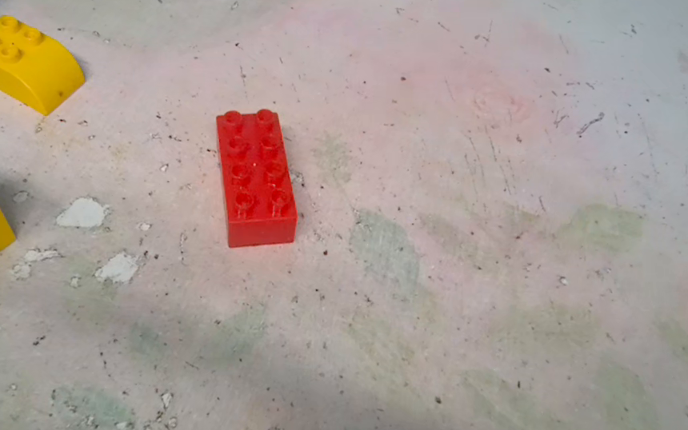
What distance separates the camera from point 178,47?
338 mm

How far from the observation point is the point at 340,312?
0.25 metres

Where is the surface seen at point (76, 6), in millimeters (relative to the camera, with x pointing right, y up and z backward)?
(-176, 126, -347)

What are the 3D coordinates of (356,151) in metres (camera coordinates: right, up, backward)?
(0.005, 0.032, -0.311)

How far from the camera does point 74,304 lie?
0.23 metres

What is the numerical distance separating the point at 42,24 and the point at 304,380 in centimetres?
27.0

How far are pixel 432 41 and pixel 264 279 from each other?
8.34 inches

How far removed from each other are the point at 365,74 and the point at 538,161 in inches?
4.41

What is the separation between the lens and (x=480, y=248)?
0.29m

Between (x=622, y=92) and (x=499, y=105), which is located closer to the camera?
(x=499, y=105)

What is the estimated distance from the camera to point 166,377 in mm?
214

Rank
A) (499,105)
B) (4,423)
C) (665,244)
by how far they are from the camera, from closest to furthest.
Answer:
(4,423) < (665,244) < (499,105)

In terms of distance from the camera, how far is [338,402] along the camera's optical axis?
22.3 centimetres

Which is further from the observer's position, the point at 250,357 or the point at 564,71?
the point at 564,71

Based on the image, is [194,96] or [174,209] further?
[194,96]

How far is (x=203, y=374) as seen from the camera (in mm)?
218

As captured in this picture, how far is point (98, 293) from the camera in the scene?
0.756ft

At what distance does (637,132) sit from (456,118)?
0.365 ft

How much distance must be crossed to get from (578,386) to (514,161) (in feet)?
0.41

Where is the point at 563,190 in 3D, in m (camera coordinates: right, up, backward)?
(0.117, 0.010, -0.322)

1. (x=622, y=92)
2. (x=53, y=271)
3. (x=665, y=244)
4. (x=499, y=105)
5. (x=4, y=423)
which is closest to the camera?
(x=4, y=423)

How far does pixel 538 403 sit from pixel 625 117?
202mm

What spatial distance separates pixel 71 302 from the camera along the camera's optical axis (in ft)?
0.74
